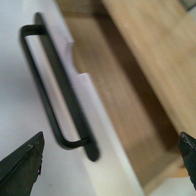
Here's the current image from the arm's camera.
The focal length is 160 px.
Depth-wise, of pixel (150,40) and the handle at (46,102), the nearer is the handle at (46,102).
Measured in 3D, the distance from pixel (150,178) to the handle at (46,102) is 14.4 centimeters.
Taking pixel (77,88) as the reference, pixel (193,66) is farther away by 10.8 centimeters.
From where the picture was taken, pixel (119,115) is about 27.1 centimeters away.
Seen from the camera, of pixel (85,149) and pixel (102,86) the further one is pixel (102,86).
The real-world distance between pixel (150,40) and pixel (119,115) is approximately 13.0 centimeters.
